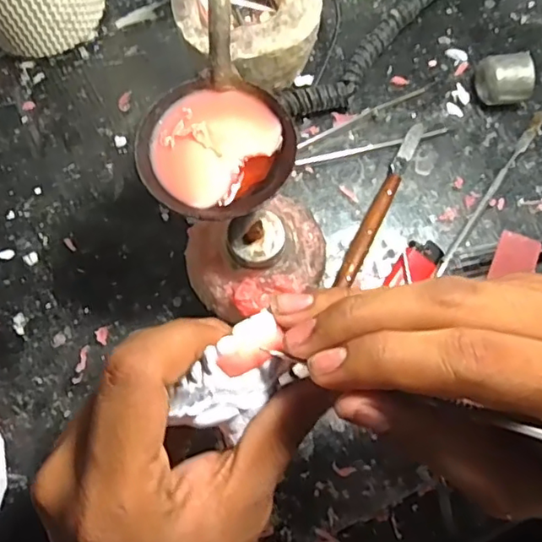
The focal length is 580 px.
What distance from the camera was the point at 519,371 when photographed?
0.167 meters

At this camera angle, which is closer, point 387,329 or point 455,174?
point 387,329

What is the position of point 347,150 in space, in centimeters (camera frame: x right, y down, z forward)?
(4.9, -7.9, 37.1)

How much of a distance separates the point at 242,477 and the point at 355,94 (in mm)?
262

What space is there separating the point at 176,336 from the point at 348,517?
178mm

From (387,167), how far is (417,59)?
86 mm

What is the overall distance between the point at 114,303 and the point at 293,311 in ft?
0.550

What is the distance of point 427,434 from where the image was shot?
0.623 ft

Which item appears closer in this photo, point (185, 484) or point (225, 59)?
point (185, 484)

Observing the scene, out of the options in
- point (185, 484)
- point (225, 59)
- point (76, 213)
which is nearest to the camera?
point (185, 484)

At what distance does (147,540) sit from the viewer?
0.181 meters

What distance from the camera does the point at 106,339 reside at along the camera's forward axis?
13.34 inches

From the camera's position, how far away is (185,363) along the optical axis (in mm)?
195

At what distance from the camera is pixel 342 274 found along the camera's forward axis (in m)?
0.343

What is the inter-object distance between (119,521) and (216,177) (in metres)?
0.145

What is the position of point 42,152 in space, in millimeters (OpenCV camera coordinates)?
(-149, -78, 369)

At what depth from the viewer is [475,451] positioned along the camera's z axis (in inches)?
7.57

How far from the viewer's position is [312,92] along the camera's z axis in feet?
1.178

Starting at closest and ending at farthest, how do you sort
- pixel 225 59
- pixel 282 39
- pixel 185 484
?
pixel 185 484
pixel 225 59
pixel 282 39

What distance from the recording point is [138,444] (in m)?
0.179

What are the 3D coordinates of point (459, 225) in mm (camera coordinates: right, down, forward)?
(116, -28, 357)

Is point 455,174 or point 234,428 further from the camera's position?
point 455,174

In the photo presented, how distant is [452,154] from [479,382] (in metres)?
0.237
